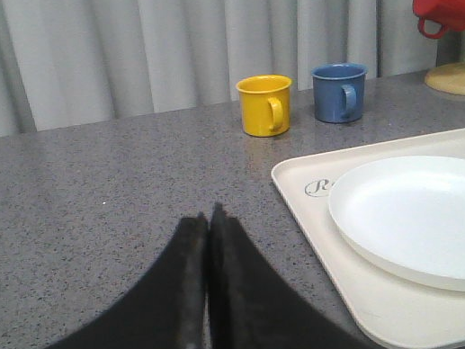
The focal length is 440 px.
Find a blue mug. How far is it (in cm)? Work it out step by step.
Pixel: (337, 82)
Edges: (314, 93), (363, 93)
Span in pixels = 363 - 314 = 49 px
True span ≈ 6.7 cm
Depth = focal length × true span / span in pixels = 440 × 6.7 / 49 = 60.2 cm
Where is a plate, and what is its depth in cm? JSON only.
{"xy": [419, 215], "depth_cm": 40.8}
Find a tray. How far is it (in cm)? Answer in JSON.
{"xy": [409, 317], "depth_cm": 30.6}
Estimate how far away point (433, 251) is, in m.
0.361
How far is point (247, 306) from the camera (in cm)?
7.2
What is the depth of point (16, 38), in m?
0.685
